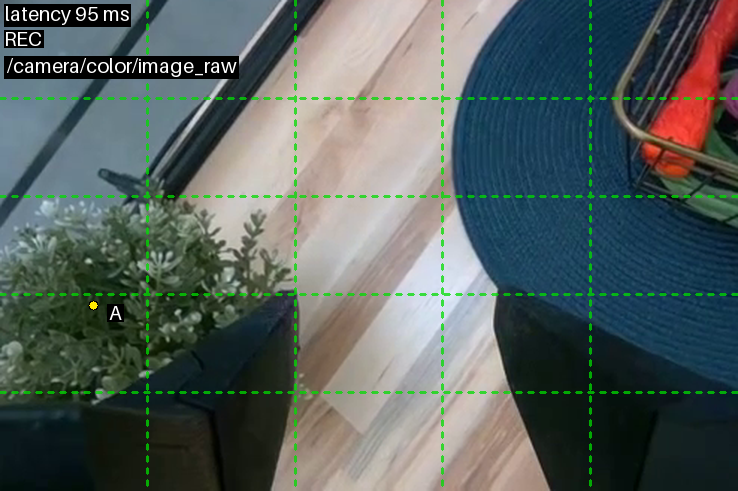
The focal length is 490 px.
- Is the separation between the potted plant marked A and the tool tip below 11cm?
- No.
